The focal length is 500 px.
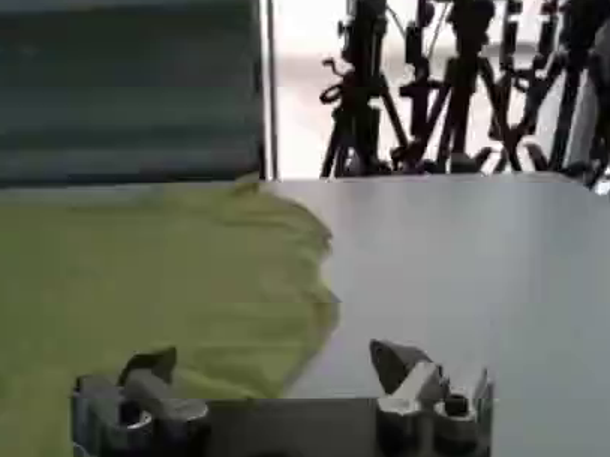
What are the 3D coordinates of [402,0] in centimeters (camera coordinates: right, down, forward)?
(26.8, -63.4, 143.9)

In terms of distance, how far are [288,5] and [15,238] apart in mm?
1199

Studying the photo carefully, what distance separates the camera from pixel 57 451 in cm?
24.4

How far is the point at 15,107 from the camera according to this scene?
4.582 feet

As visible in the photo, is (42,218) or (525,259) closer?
(525,259)

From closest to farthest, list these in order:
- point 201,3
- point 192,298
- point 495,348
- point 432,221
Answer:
point 495,348, point 192,298, point 432,221, point 201,3

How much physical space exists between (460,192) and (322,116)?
101.7cm

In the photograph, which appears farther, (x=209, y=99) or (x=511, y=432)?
(x=209, y=99)

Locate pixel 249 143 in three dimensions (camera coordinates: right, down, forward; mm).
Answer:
(-126, -190, 1118)

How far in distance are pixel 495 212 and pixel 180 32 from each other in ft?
3.668

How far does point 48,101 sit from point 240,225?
3.955 feet

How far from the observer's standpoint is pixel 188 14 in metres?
1.355

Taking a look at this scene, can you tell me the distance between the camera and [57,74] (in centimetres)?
140.0

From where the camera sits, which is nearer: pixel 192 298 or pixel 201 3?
pixel 192 298

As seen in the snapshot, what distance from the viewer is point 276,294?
0.392 m

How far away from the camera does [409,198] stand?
0.579m

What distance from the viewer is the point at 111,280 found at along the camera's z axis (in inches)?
15.96

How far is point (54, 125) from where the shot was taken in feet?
4.023

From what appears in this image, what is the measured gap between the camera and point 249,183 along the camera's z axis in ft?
2.059

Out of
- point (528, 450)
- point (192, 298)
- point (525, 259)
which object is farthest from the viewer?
point (525, 259)

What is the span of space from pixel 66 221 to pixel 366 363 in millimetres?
375

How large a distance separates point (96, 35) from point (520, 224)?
1281 mm

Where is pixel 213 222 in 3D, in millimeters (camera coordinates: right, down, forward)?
(-97, -6, 519)
